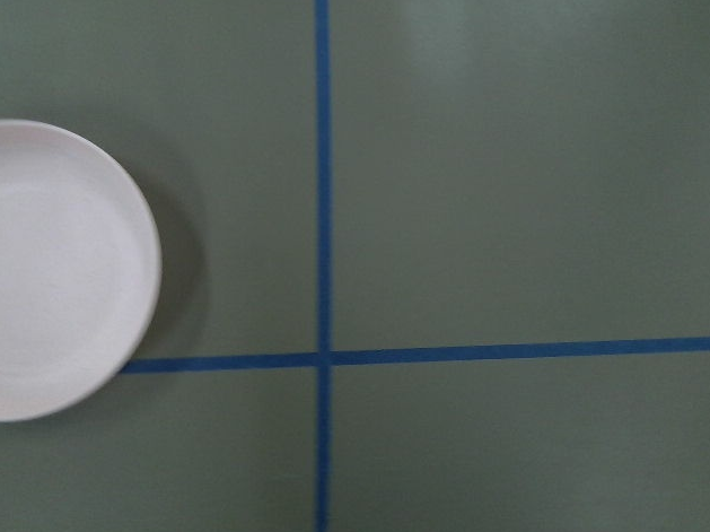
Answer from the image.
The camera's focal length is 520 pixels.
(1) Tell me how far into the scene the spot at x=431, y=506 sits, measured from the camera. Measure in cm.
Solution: Around 37.3 cm.
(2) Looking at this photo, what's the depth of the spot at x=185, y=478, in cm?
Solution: Looks like 37.1 cm.
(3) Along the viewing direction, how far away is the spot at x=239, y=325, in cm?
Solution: About 37.2 cm from the camera.
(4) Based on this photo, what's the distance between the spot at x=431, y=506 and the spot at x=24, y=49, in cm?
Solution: About 43.9 cm.
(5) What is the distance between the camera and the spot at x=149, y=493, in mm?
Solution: I'd estimate 370 mm.
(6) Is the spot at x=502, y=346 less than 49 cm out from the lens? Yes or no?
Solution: Yes
